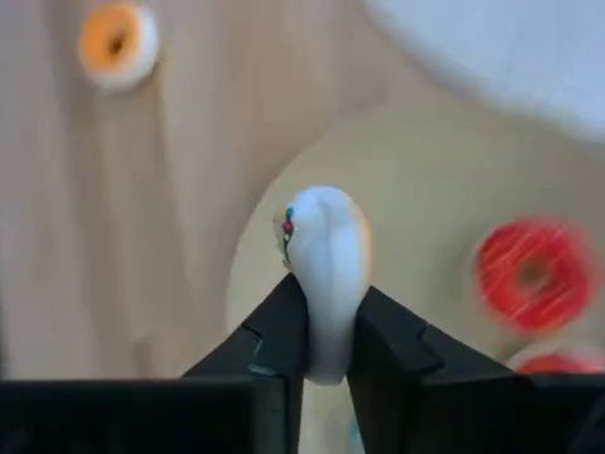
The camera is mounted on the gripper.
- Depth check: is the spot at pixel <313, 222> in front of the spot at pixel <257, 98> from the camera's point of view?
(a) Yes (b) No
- (a)
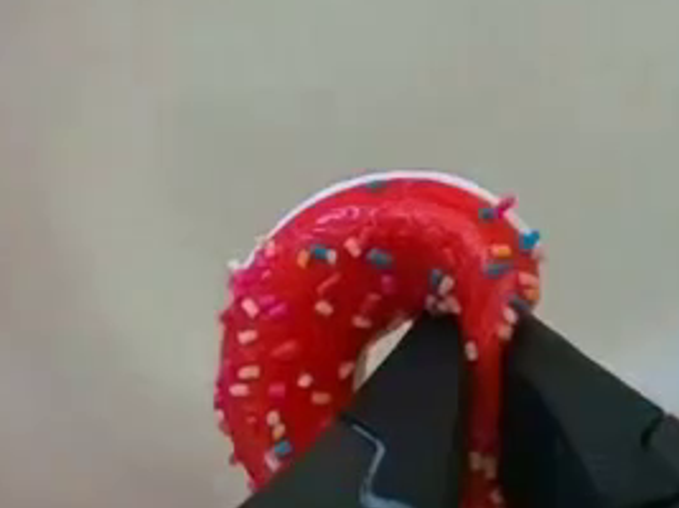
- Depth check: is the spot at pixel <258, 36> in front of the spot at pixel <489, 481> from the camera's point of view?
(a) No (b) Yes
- (a)
